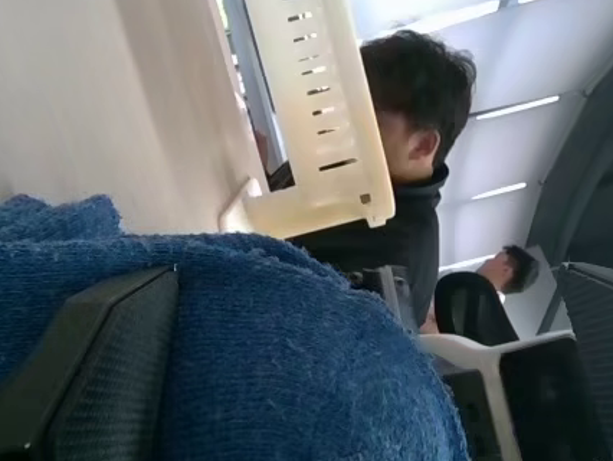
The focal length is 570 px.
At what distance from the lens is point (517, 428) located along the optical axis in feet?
0.597

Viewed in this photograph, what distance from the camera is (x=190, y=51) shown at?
0.372 meters

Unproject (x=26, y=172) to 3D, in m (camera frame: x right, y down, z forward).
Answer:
(-0.065, -0.014, 0.134)

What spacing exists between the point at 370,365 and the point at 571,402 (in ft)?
0.299

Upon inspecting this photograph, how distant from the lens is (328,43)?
0.883 feet

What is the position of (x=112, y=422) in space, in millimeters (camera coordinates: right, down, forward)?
(-25, 25, 72)

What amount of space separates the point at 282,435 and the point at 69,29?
15.1 cm

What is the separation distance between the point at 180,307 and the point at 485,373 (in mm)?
122

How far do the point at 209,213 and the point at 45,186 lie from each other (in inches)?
6.96

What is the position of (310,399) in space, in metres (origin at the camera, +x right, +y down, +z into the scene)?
(0.001, 0.028, 0.095)

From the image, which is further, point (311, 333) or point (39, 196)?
point (39, 196)

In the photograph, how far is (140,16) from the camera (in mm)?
275

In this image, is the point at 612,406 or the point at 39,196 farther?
the point at 39,196

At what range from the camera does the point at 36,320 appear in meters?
0.093

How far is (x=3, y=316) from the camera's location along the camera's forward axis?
0.092m

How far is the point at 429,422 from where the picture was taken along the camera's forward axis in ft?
0.353

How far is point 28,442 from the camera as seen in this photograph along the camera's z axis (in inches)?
2.23

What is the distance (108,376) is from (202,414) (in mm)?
26

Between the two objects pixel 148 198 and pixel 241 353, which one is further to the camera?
pixel 148 198

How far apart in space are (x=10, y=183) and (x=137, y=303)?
0.204 feet

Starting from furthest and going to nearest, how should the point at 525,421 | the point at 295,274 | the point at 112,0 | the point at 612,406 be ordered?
the point at 112,0 > the point at 525,421 > the point at 295,274 > the point at 612,406

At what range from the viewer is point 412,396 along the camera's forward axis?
10.8 centimetres

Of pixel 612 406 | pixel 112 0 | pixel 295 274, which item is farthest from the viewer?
pixel 112 0
